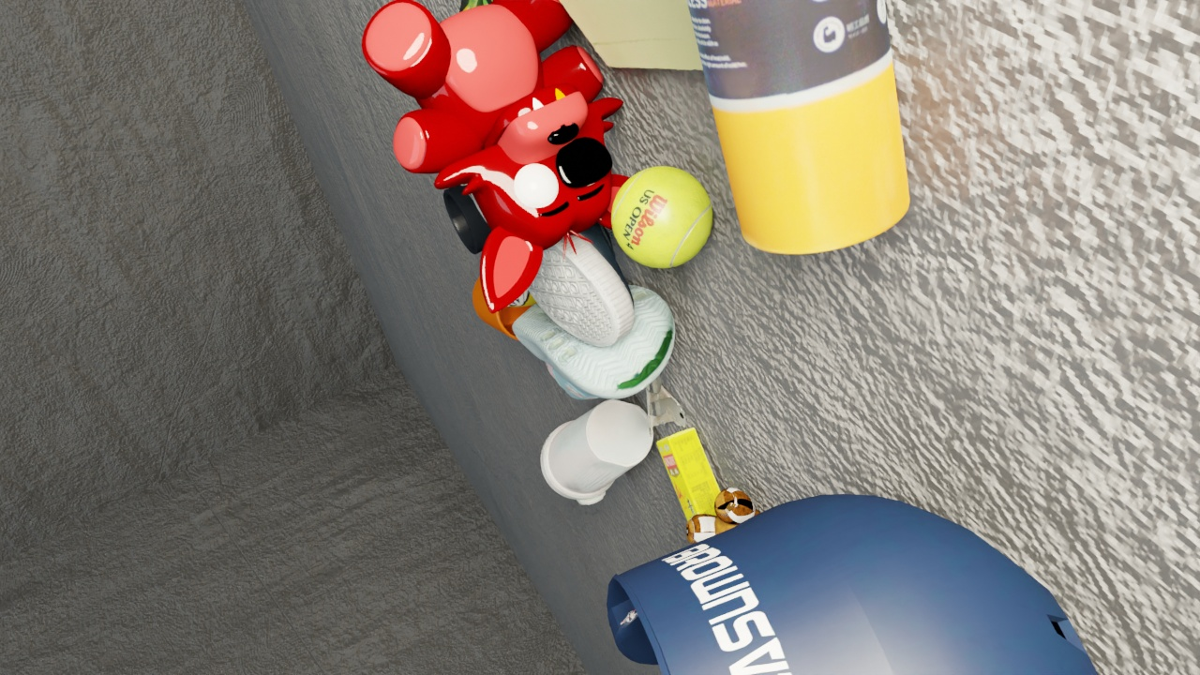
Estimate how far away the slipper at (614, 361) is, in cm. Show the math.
Edges: (512, 329), (675, 329)
Physical size parallel to the image plane ≈ 14.4 cm
Apparent size = 675 - 512 = 163 px
Focal length ≈ 860 px
Depth = focal length × physical size / apparent size = 860 × 14.4 / 163 = 76.0 cm
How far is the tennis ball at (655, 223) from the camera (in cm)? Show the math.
Edges: (610, 217), (713, 217)
Physical size parallel to the image plane ≈ 6.6 cm
Apparent size = 713 - 610 = 103 px
Depth = focal length × physical size / apparent size = 860 × 6.6 / 103 = 55.1 cm
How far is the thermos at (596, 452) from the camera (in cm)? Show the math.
Edges: (552, 489), (640, 406)
Physical size parallel to the image plane ≈ 13.6 cm
Apparent size = √((640 - 552)² + (489 - 406)²) = 121 px
Depth = focal length × physical size / apparent size = 860 × 13.6 / 121 = 96.7 cm
